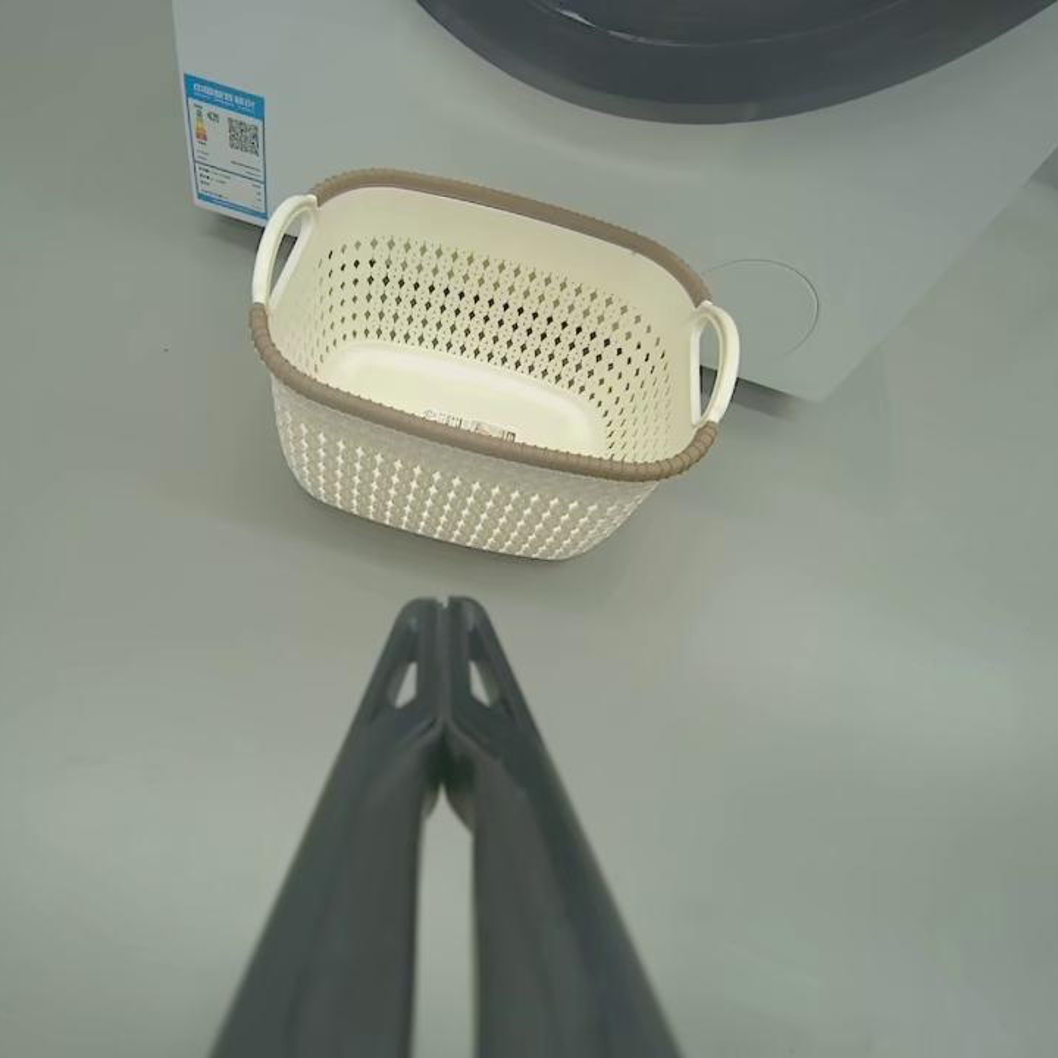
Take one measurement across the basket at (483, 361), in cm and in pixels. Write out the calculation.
Real size ≈ 24.7 cm
Edge pixels: (437, 539), (526, 200)
Apparent size = sqrt((526 - 437)^2 + (539 - 200)^2) = 350 px
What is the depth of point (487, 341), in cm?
58.2
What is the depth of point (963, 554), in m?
0.587
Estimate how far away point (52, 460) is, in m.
0.497
